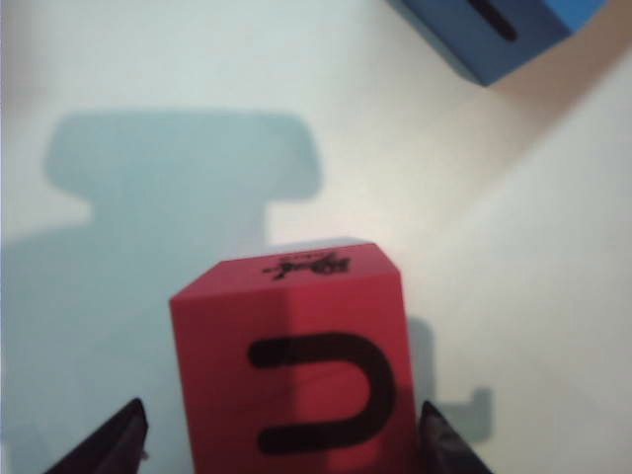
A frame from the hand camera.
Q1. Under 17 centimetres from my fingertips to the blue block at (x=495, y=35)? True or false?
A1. True

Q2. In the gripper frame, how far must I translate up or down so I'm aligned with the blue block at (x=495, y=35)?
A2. Up: 6.9 centimetres

